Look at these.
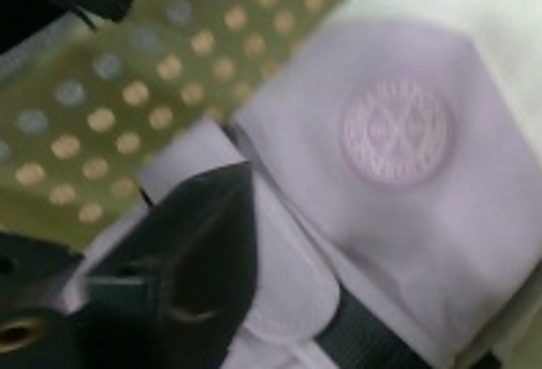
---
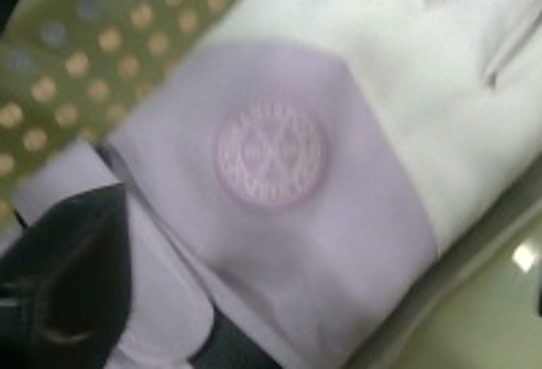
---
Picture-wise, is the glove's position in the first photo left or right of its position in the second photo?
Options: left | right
right
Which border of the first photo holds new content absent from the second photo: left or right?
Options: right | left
left
